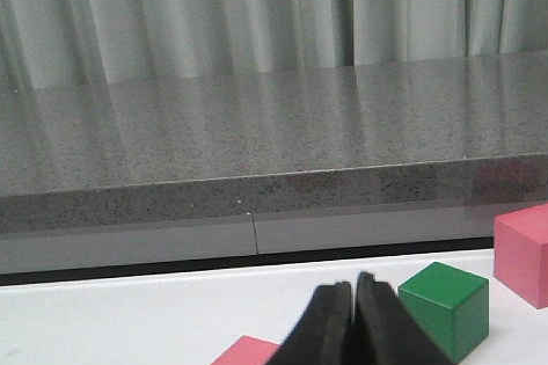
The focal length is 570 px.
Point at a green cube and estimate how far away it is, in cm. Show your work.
Location: (445, 298)
Edges: (424, 269), (484, 338)
Apparent span = sqrt((484 - 424)^2 + (338 - 269)^2) = 91 px
True span: about 6.5 cm
Depth = focal length * true span / apparent span = 570 * 6.5 / 91 = 40.7 cm
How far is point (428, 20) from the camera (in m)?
1.08
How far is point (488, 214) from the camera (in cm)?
54.8
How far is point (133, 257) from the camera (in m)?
0.55
